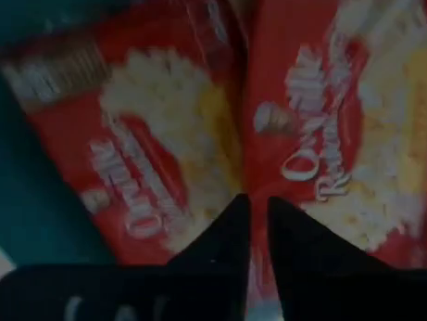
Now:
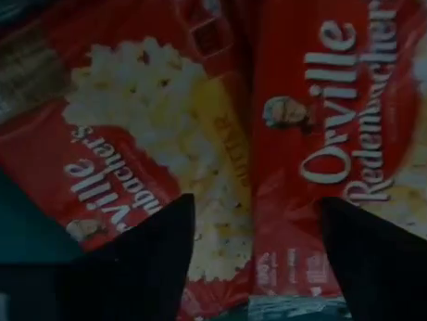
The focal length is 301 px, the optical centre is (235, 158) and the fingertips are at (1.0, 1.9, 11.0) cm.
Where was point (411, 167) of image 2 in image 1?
[362, 165]
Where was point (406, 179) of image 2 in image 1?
[358, 175]
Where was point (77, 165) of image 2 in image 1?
[101, 143]
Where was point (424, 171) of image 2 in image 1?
[371, 167]
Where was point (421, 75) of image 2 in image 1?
[362, 95]
